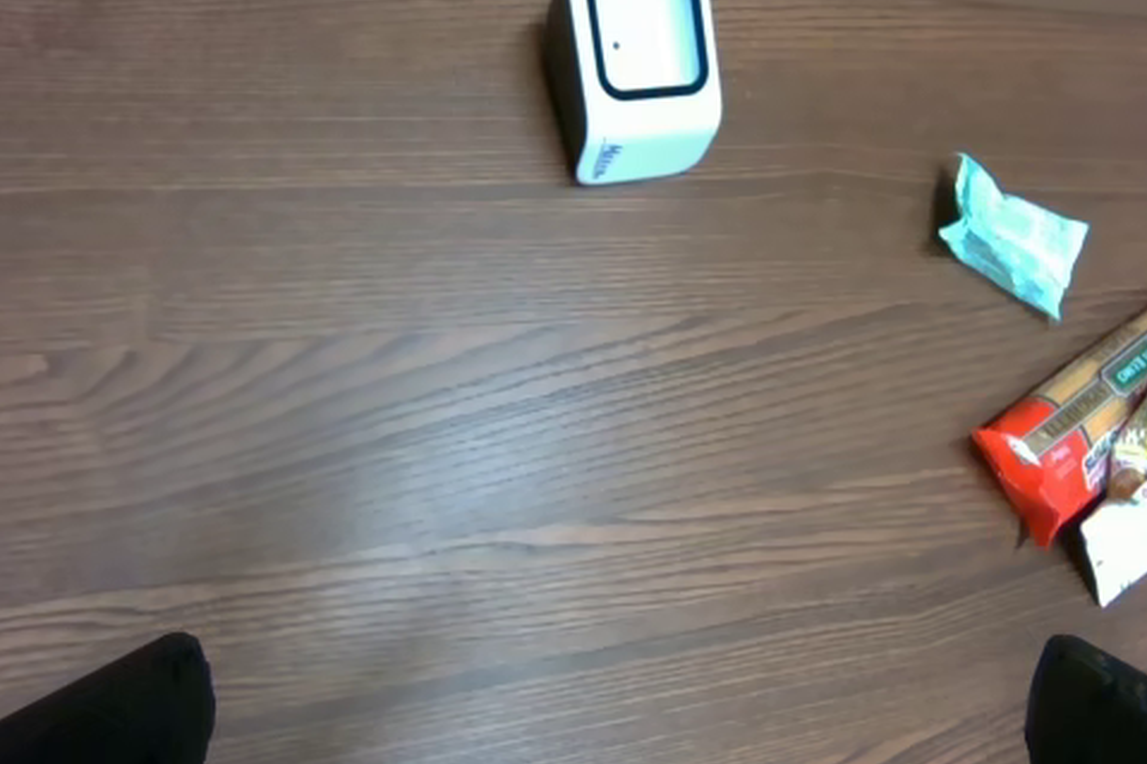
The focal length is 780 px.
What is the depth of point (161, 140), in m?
0.429
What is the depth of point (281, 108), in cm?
45.3
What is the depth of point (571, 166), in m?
0.501
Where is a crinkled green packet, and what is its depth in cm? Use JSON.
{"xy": [1011, 238], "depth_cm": 56.9}
